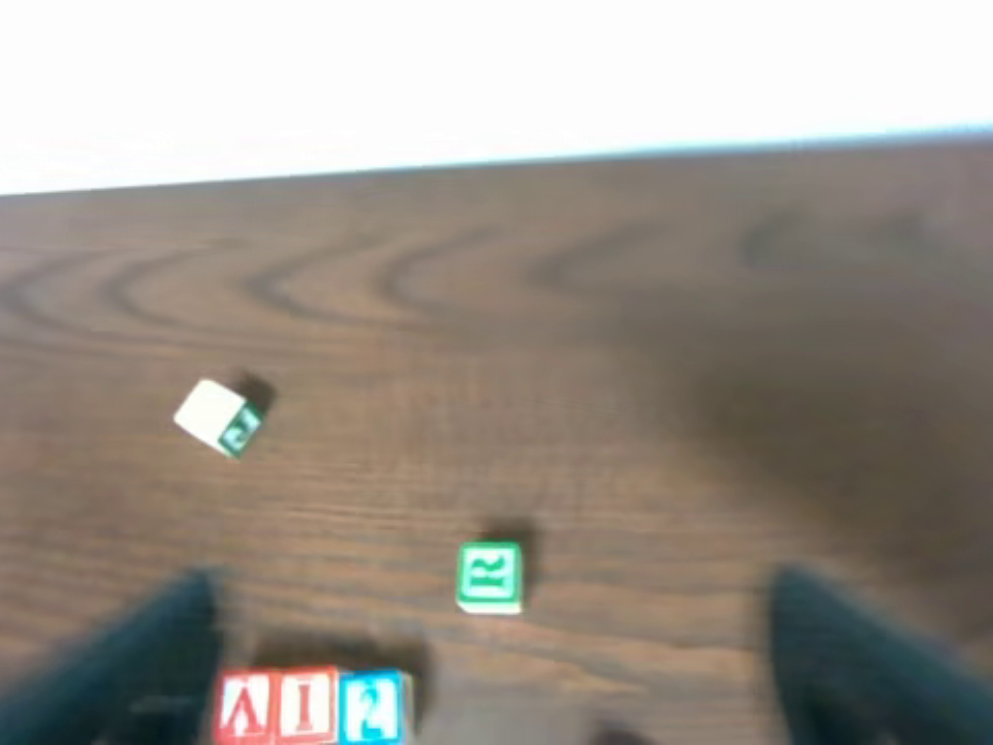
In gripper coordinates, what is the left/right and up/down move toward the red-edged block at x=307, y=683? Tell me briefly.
Move the gripper 8.4 cm left and 19.6 cm down.
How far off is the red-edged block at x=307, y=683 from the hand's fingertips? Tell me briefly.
Approximately 26.3 cm.
